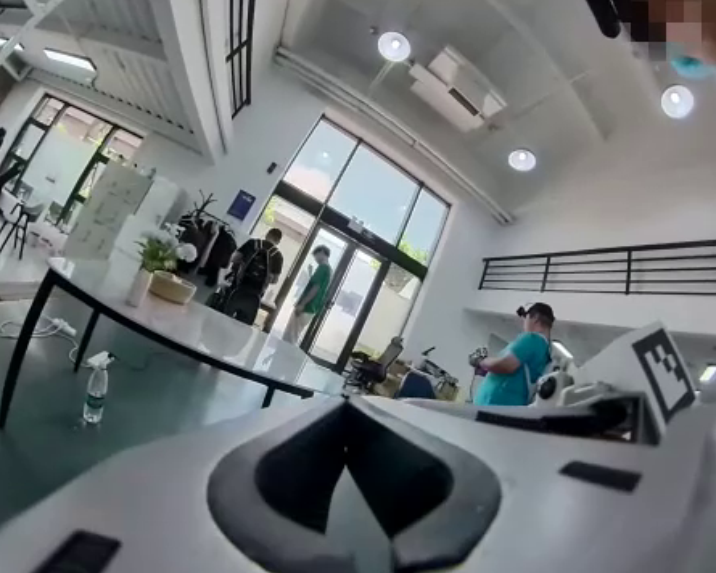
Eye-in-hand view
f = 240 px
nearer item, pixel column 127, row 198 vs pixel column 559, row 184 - pixel column 127, row 198
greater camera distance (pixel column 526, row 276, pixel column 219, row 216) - pixel column 526, row 276
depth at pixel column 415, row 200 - 519 centimetres
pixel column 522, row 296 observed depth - 442 centimetres
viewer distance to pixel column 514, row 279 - 478 centimetres
